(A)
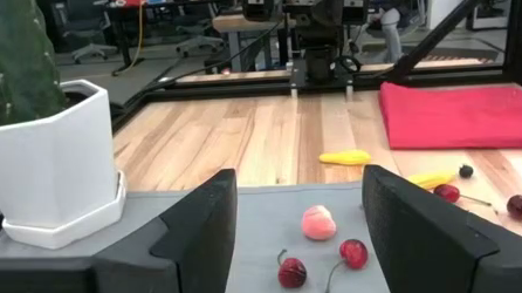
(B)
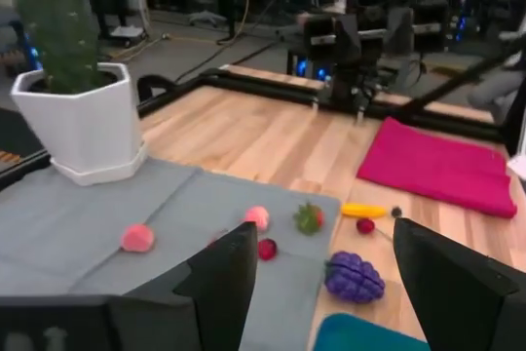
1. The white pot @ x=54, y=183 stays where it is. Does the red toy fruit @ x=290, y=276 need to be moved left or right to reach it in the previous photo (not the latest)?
left
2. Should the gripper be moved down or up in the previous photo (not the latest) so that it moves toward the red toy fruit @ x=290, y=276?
down
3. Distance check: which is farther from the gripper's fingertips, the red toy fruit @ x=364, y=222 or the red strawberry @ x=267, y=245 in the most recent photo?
red toy fruit
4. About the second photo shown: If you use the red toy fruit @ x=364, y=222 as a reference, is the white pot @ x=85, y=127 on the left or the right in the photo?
left
